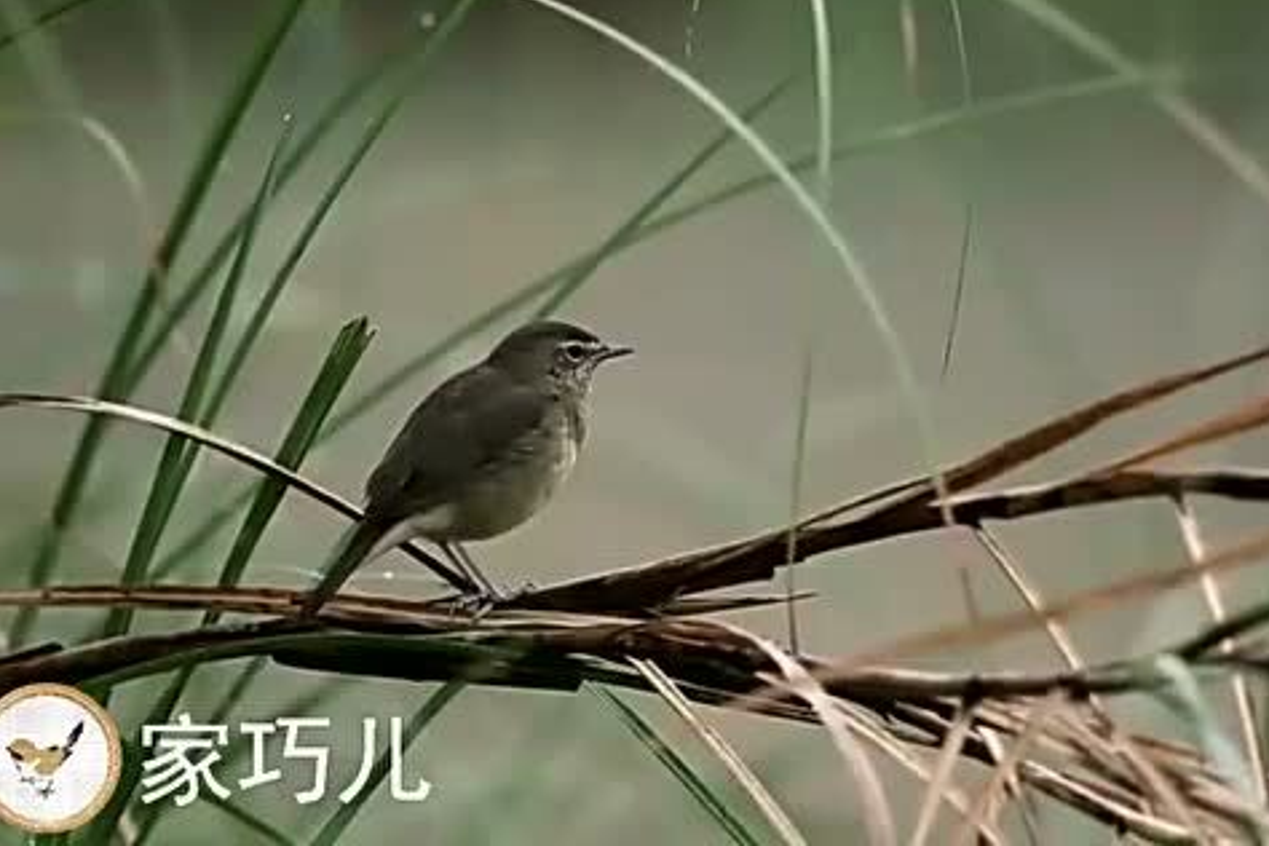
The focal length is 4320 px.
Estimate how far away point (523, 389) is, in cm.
146.3
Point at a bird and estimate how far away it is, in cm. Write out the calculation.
Location: (477, 453)
Edges: (309, 617), (595, 335)
Size in the image = sqrt((595 - 309)^2 + (617 - 335)^2) = 402 px
Real size ≈ 13.3 cm
Depth = focal length * real size / size in the image = 4320 * 13.3 / 402 = 142.9 cm
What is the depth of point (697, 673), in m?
1.18
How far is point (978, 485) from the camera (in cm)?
119.0
